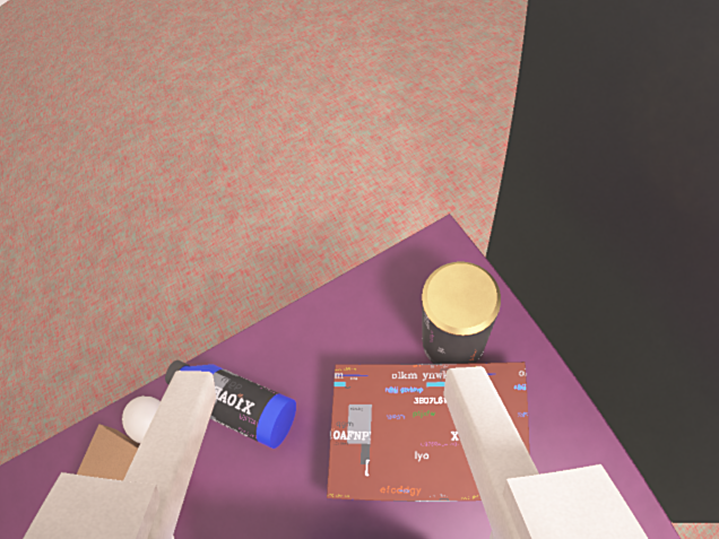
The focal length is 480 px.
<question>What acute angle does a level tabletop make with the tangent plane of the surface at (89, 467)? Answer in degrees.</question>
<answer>~0 degrees</answer>
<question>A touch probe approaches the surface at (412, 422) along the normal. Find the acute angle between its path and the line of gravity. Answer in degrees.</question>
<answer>~0 degrees</answer>
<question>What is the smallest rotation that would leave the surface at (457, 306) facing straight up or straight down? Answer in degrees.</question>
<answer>~0 degrees</answer>
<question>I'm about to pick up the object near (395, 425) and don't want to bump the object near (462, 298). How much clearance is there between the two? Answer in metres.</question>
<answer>~0.007 metres</answer>
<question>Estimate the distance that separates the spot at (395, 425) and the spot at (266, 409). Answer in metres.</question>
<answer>~0.122 metres</answer>
